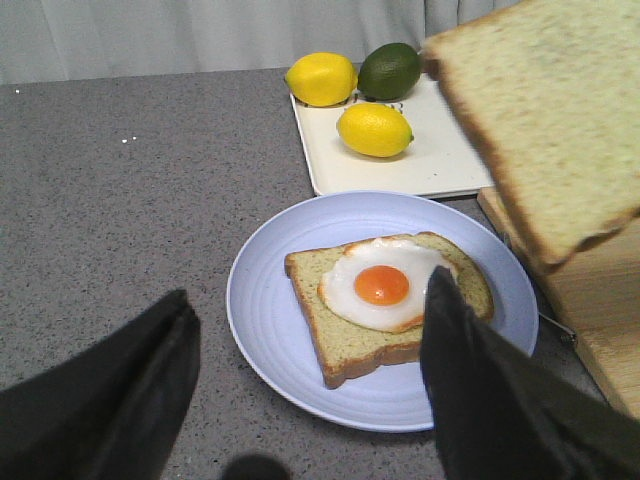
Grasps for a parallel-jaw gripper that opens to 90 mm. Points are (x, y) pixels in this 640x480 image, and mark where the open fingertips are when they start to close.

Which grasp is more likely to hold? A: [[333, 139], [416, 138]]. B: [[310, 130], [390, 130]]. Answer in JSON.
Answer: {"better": "A", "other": "finger_hits_object"}

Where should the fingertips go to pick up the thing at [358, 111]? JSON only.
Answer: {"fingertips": [[333, 133], [415, 141]]}

